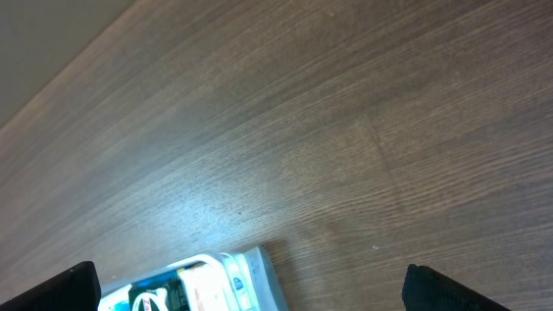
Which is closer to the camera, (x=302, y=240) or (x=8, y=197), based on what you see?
(x=302, y=240)

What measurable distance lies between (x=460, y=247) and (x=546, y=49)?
6.35 inches

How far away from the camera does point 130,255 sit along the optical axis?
1.329 ft

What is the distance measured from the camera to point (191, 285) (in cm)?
30.6

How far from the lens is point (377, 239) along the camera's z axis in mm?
284

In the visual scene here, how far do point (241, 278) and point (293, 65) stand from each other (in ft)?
0.698

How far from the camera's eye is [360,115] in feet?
0.973

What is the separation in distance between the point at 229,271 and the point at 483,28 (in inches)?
11.60

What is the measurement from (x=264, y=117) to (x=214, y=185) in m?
0.097

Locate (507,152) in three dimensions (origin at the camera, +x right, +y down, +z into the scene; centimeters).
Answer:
(17.6, -0.2, 25.1)

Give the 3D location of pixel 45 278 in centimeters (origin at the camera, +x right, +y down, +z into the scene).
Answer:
(-36.8, 19.5, 48.0)

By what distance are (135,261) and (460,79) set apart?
1.347ft

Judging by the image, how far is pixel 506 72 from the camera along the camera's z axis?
0.254 metres

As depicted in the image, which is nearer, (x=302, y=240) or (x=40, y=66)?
(x=302, y=240)

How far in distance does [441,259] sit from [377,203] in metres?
0.066

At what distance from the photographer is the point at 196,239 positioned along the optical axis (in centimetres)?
36.3

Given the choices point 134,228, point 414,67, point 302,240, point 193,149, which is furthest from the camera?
point 134,228

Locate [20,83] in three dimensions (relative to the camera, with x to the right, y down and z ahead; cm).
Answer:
(-40.9, -11.4, 48.4)

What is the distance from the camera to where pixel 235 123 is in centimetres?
35.0

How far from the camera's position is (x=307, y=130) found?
12.46 inches

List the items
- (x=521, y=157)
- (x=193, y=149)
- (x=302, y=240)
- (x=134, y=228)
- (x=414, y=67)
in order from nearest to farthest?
(x=521, y=157), (x=414, y=67), (x=302, y=240), (x=193, y=149), (x=134, y=228)

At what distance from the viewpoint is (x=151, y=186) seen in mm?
396

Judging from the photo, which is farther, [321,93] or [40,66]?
[40,66]
